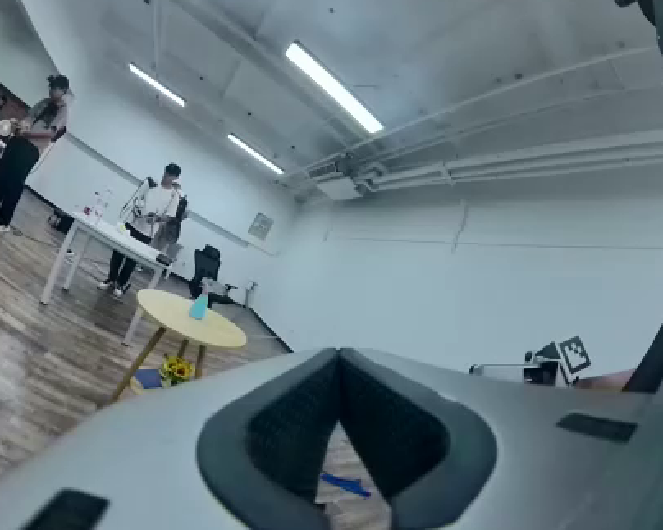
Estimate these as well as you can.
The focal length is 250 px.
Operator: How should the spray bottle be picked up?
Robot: Upright, with a gentle grip around its body.
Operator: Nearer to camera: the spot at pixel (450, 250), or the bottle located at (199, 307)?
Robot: the bottle located at (199, 307)
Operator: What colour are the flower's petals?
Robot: The petals are yellow.
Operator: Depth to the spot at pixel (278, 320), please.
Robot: ~5.59 meters
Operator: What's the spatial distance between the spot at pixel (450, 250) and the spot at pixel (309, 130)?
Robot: ~3.60 meters
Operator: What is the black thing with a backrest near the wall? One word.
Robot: Chair
